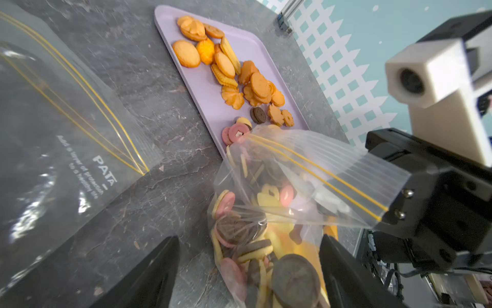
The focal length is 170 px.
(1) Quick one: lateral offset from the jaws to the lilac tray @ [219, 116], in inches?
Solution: 1.7 inches to the left
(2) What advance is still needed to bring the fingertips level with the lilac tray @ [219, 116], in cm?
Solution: roughly 18.6 centimetres
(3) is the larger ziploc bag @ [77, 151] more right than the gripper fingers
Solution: no
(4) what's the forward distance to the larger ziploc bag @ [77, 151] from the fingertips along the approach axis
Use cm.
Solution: roughly 4.1 centimetres
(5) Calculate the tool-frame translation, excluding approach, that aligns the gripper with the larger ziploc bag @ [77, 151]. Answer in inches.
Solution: 4.6 inches to the left, then 1.3 inches up
